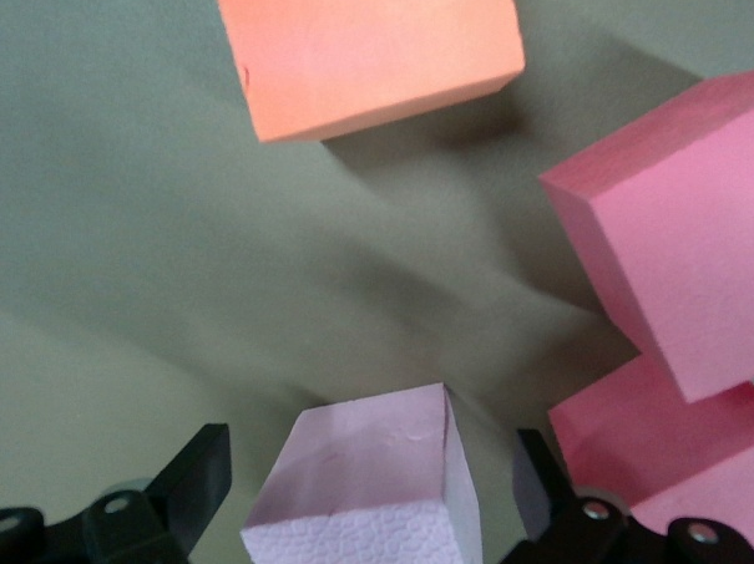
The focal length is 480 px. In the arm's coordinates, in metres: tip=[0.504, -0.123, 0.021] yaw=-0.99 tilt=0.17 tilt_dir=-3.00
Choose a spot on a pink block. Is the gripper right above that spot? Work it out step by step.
Pink block: pixel (369, 483)
Going straight down, the gripper lands at: (372, 452)
Gap right in the picture ≈ 0.003 m
Gap up in the picture ≈ 0.006 m, ignoring height (the point only appears below the landing spot because of the viewpoint)
Picture right, in the arm's axes = (cos(yaw), sin(yaw)) = (cos(-0.99), sin(-0.99)) = (0.549, -0.836)
Picture up, in the arm's axes = (-sin(yaw), cos(yaw)) = (0.836, 0.549)
Move = gap right × picture right + gap up × picture up = 0.003 × (0.549, -0.836) + 0.006 × (0.836, 0.549) = (0.007, 0.001) m
New position = tip + move = (0.504, -0.123) + (0.007, 0.001) = (0.511, -0.122) m
Distance to move = √(0.007² + 0.001²) = 0.007 m
Lined up (within 0.02 m)? 0.007 < 0.02, so yes
